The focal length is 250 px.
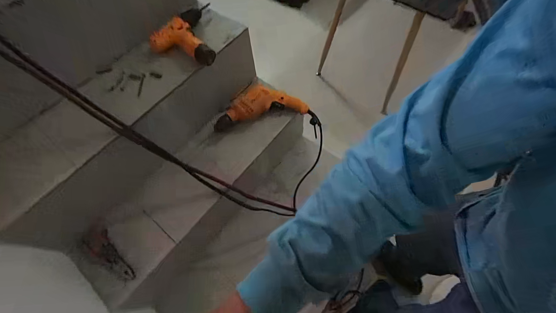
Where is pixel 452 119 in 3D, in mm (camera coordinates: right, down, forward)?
(153, -33, 220)

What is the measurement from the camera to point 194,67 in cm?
75.2

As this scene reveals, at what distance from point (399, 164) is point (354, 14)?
182.9 cm

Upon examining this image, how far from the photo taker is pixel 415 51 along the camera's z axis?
1.50m

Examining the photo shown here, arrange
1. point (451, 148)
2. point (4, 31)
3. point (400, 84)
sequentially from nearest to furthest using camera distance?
point (451, 148) < point (4, 31) < point (400, 84)

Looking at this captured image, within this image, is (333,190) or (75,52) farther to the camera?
(75,52)

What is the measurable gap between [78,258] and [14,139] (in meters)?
0.36

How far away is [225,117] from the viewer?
82.1cm

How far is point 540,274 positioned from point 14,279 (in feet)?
3.43

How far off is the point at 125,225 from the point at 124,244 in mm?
55

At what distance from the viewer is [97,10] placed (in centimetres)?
77.0

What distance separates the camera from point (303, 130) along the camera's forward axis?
1.09 metres

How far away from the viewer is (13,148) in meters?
0.65

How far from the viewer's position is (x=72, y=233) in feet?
2.33

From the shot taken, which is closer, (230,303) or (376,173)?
(376,173)

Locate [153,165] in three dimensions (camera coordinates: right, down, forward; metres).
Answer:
(-0.363, 0.025, 0.732)

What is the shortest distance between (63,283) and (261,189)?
0.63 metres

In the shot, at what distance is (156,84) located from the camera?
0.74 metres

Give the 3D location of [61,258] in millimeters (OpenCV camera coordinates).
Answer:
(-597, 280, 692)

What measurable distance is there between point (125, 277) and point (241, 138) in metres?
0.52

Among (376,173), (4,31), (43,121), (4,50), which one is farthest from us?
(4,31)

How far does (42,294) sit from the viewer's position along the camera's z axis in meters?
0.66

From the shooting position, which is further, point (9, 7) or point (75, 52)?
point (75, 52)
